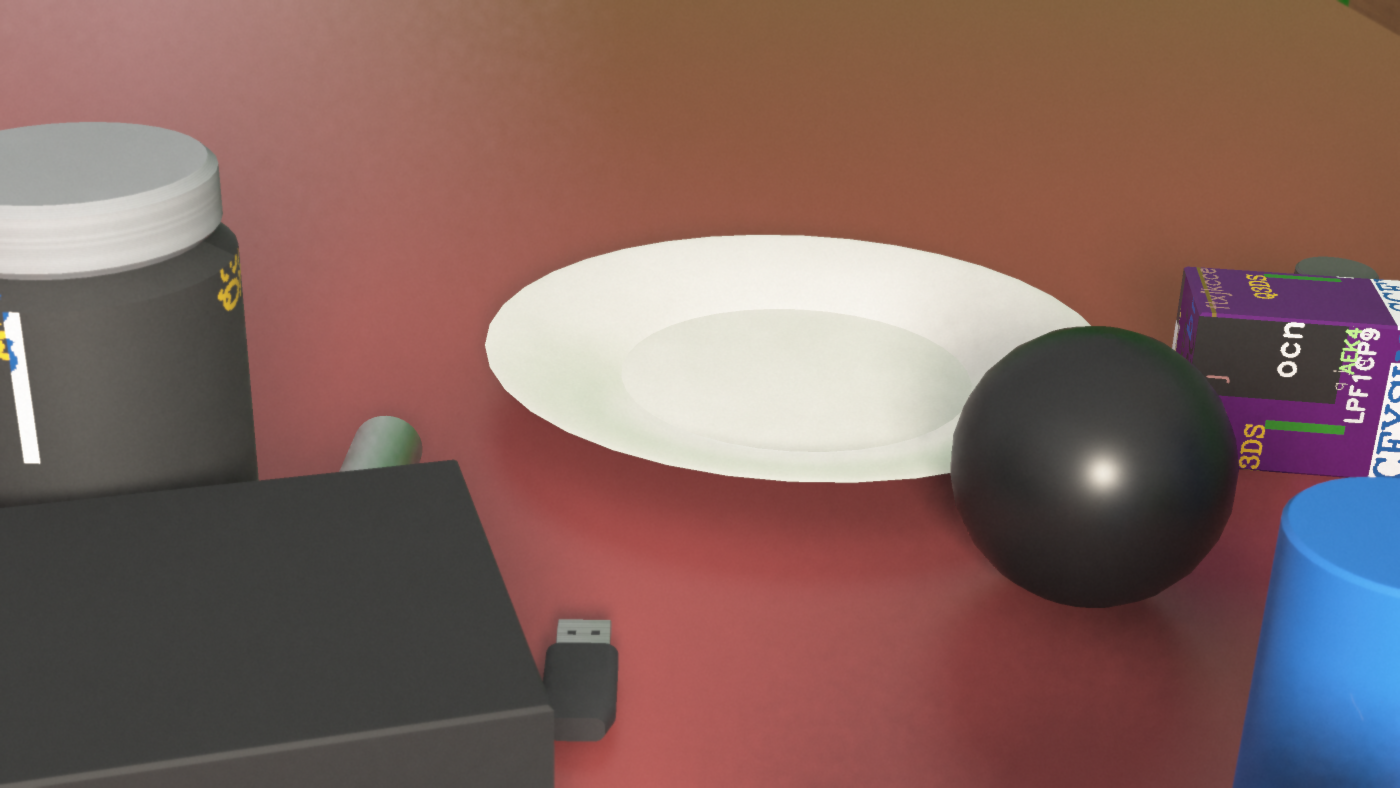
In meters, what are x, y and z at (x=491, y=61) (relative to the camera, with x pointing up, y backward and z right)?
(0.163, -0.886, -0.102)

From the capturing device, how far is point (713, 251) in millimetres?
608

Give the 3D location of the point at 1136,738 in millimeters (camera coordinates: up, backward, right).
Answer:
(-73, -382, 92)

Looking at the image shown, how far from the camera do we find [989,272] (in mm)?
592

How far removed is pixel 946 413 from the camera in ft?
1.700

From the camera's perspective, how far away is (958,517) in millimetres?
470

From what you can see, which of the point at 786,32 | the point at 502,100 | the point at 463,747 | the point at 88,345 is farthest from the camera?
the point at 786,32

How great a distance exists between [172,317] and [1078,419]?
19.2cm

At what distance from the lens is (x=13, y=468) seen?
361 mm

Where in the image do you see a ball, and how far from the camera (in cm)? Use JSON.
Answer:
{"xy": [1094, 466], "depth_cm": 39.2}

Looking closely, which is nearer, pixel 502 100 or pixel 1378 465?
pixel 1378 465

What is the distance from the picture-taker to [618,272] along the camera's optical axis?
0.589 m

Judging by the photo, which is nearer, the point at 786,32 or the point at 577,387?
the point at 577,387

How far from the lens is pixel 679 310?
1.902ft

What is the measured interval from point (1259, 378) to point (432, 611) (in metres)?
0.264

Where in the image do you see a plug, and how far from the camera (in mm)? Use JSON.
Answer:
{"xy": [582, 680], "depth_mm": 383}

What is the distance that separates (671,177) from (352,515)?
397 millimetres

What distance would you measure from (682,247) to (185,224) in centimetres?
26.7

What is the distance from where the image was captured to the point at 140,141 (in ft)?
1.252
